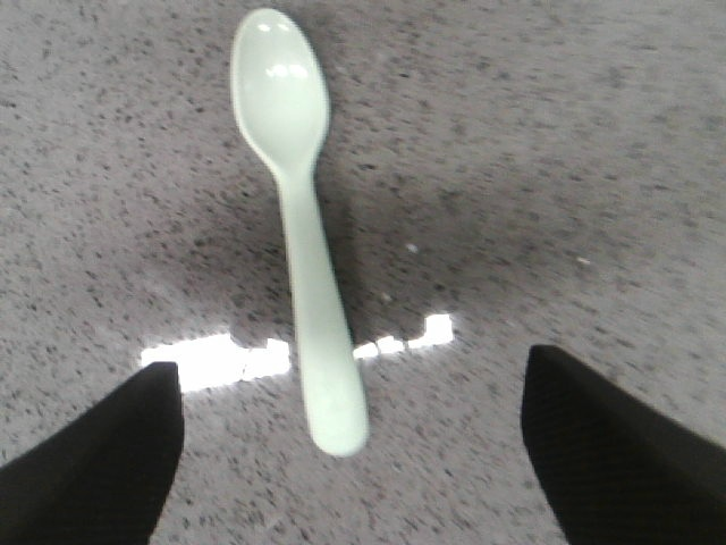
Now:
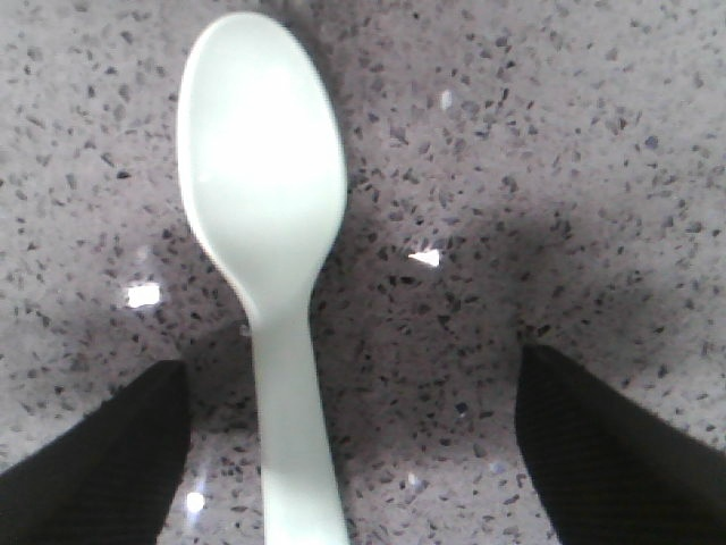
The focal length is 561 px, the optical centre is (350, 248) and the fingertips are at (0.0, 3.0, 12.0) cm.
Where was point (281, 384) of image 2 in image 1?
[300, 219]
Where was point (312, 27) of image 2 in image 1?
[302, 20]
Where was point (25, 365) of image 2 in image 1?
[143, 229]
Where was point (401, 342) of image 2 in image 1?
[369, 205]
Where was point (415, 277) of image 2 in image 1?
[374, 164]
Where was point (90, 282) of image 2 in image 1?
[182, 175]
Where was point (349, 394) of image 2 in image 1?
[341, 240]
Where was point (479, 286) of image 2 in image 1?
[414, 168]
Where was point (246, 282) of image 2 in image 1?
[274, 160]
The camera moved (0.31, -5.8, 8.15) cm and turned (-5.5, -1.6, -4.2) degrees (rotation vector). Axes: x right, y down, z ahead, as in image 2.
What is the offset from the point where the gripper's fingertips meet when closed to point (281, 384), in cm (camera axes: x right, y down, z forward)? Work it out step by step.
Match in image 1: (300, 219)
Lens distortion: small
Without the rotation = (300, 219) rotated by (5.5, 1.6, 4.2) degrees = (320, 162)
Parallax in y = 162 - 384 = -222 px
Pixels from centre = 162 - 248 = -86 px
Depth = (focal length · move down - pixels from centre · move ahead) / parallax = (561 · (-5.8) - (-86) · 8.15) / (-222) = (-3253.8 - (-700.9)) / (-222) = -2552.9 / (-222) = 11.5 cm
Right of the camera = (x - centre x) · depth / focal length = (281 - 350) · 11.5 / 561 = -1.4 cm
Down from the camera = (y - centre y) · depth / focal length = (384 - 248) · 11.5 / 561 = 2.8 cm
From the fingertips = (right, down, depth) - fingertips = (-1.4, 2.8, 11.5) - (0.0, 3.0, 12.0) = (-1.4, -0.2, -0.5) cm
Between the fingers? yes
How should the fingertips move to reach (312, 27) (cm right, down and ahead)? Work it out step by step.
Match in image 1: (302, 20)
Lens distortion: small
Without the rotation = (302, 20) rotated by (5.5, 1.6, 4.2) degrees = (335, -48)
Parallax in y = -48 - 27 = -75 px
Pixels from centre = -48 - 248 = -296 px
Depth = (focal length · move down - pixels from centre · move ahead) / parallax = (561 · (-5.8) - (-296) · 8.15) / (-75) = (-3253.8 - (-2412.4)) / (-75) = -841.4 / (-75) = 11.2 cm
Right of the camera = (x - centre x) · depth / focal length = (312 - 350) · 11.2 / 561 = -0.8 cm
Down from the camera = (y - centre y) · depth / focal length = (27 - 248) · 11.2 / 561 = -4.4 cm
From the fingertips = (right, down, depth) - fingertips = (-0.8, -4.4, 11.2) - (0.0, 3.0, 12.0) = (-0.8, -7.4, -0.8) cm
Between the fingers? no
